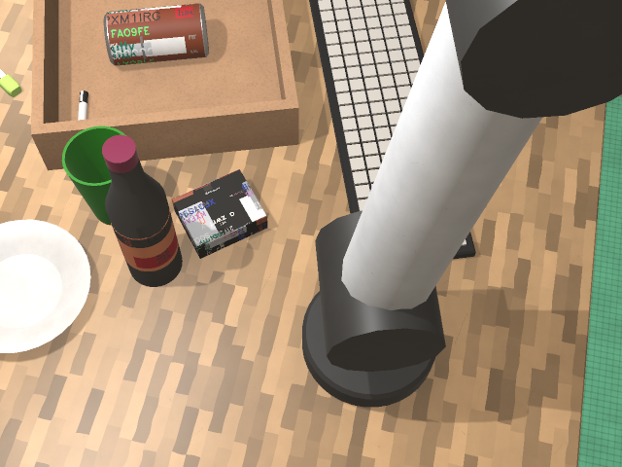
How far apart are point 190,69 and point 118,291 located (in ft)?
1.022

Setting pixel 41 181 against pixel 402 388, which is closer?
pixel 402 388

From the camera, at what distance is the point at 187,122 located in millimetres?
998

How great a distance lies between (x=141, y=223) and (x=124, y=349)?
165 mm

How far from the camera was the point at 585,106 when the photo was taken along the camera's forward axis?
0.484 m

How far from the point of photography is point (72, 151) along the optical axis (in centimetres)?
94.6

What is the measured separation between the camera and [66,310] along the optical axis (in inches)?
37.32

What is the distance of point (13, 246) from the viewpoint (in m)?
0.989

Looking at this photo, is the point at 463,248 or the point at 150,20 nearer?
the point at 463,248

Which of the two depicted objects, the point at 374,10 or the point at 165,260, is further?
the point at 374,10

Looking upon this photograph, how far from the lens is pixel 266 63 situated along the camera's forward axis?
1121 mm

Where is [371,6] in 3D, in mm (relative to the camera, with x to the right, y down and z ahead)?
(79, -297, 1154)

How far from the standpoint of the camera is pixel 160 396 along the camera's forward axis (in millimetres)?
919

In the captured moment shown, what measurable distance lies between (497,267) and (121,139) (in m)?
0.447

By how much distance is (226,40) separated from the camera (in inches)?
44.81

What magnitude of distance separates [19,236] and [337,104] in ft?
1.325

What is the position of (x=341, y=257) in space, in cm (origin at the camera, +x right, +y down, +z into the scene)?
(2.8, 2.2, 80.0)
